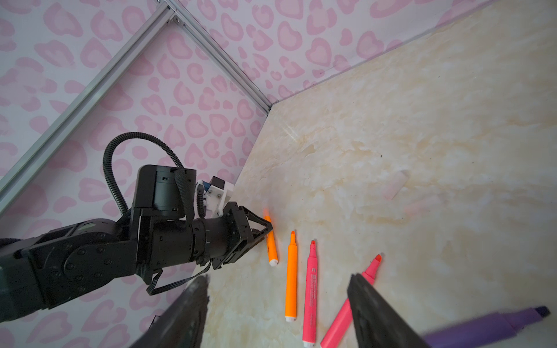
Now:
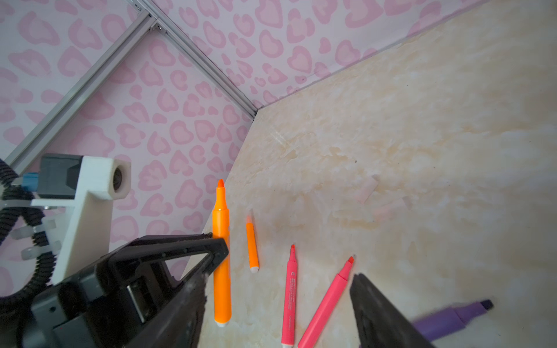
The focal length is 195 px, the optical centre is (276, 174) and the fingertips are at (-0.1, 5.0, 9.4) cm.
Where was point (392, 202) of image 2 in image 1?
[424, 198]
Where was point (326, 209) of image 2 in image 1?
[349, 205]
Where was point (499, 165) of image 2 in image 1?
[553, 160]
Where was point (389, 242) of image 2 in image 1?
[422, 240]
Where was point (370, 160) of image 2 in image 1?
[397, 155]
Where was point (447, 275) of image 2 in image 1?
[492, 278]
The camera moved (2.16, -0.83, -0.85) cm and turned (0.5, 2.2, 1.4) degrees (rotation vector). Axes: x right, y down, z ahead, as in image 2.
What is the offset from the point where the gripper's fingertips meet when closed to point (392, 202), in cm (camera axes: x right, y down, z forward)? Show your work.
In image 1: (424, 198)
Lens distortion: small
Corrected for the turn = (424, 198) rotated by (-0.5, -2.2, -1.4) degrees = (413, 196)
Parallax in x = 413 - 392 = 21 px
Pixels from centre = 413 - 276 = 137 px
Depth = (focal length × move right - pixels from centre × move ahead) / parallax = (195 × 2.16 - 137 × (-0.85)) / 21 = (421.2 - (-116.45)) / 21 = 537.65 / 21 = 25.6 cm
Right of the camera ≈ 15.1 cm
Down from the camera ≈ 3.4 cm
Offset = (right, down, depth) - fingertips = (15.1, 3.4, 25.6) - (-0.1, 5.0, 9.4) = (15.2, -1.6, 16.2) cm
Between the fingers? no
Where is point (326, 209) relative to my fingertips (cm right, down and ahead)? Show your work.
In image 1: (349, 205)
Lens distortion: small
Corrected for the turn = (349, 205) rotated by (-0.5, -2.2, -1.4) degrees = (341, 205)
Parallax in x = 341 - 326 = 15 px
Pixels from centre = 341 - 276 = 65 px
Depth = (focal length × move right - pixels from centre × move ahead) / parallax = (195 × 2.16 - 65 × (-0.85)) / 15 = (421.2 - (-55.25)) / 15 = 476.45 / 15 = 31.8 cm
Right of the camera ≈ 8.1 cm
Down from the camera ≈ 5.3 cm
Offset = (right, down, depth) - fingertips = (8.1, 5.3, 31.8) - (-0.1, 5.0, 9.4) = (8.2, 0.3, 22.4) cm
Between the fingers? no
